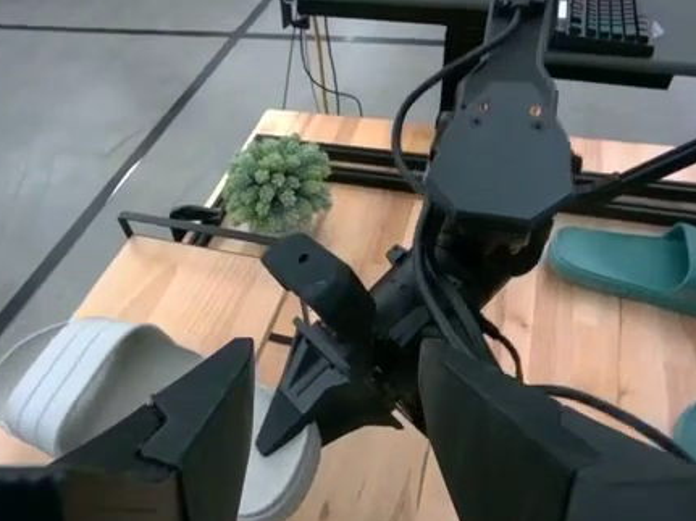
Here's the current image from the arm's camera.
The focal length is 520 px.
<question>Given the surface at (438, 7) and the surface at (110, 8), return the one farther from the camera.</question>
<answer>The surface at (110, 8).</answer>
<question>Of the two, the surface at (47, 28) and the surface at (662, 310), which one is farther back?</question>
<answer>The surface at (47, 28).</answer>
<question>How far is the surface at (110, 8) from the surface at (359, 68)? Measure in centimeters.</question>
<answer>206 cm.</answer>
<question>What's the z-distance of the surface at (359, 68) from the camera? Measure in centimeters.</question>
<answer>287 cm.</answer>
<question>farther from camera: the surface at (10, 229) or the surface at (28, 145)?</question>
<answer>The surface at (28, 145).</answer>
